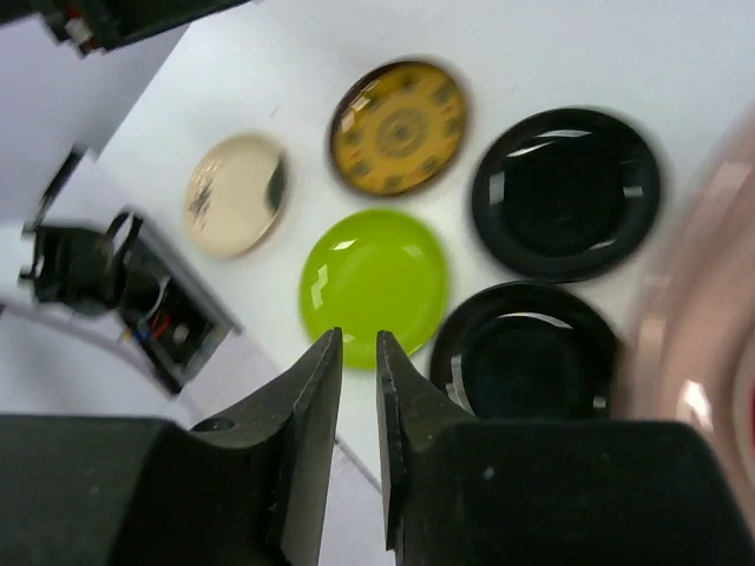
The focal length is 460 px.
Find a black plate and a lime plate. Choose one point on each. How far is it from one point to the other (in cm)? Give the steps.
Black plate: pixel (568, 185), depth ≈ 37.5 cm
Lime plate: pixel (375, 271), depth ≈ 43.4 cm
Difference in the image plane ≈ 17.1 cm
Depth difference = 43.4 − 37.5 = 5.9 cm
Straight-line distance = √(difference in the image plane² + depth difference²) = √(17.1² + 5.9²) = 18.1 cm
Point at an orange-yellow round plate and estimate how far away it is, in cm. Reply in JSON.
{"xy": [399, 123], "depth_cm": 46.3}
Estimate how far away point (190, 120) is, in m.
0.605
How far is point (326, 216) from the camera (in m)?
0.477
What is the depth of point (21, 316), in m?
0.669
